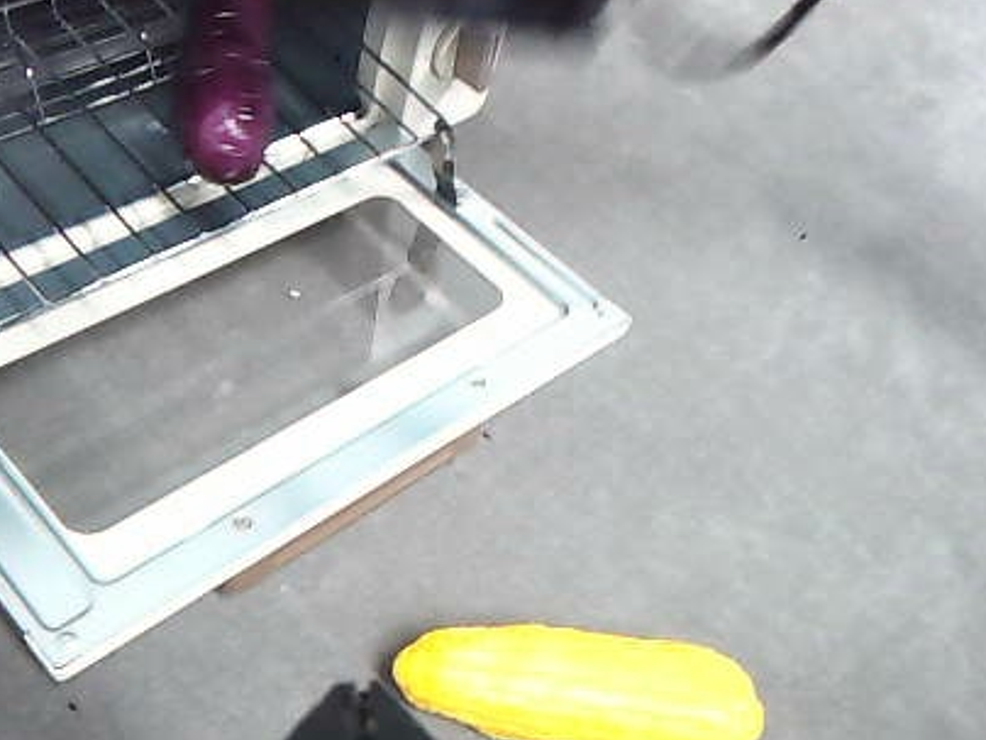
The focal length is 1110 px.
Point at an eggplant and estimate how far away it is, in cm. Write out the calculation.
Pixel: (230, 69)
Edges: (179, 63), (269, 65)
Size in pixels = sqrt((269 - 179)**2 + (65 - 63)**2) = 90 px
True size ~ 4.0 cm
Distance = focal length * true size / size in pixels = 1110 * 4.0 / 90 = 49.3 cm
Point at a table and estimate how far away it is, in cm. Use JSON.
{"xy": [828, 399], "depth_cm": 54.6}
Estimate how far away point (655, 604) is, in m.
0.46
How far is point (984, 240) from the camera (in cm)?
63.6
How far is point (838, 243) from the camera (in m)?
0.62
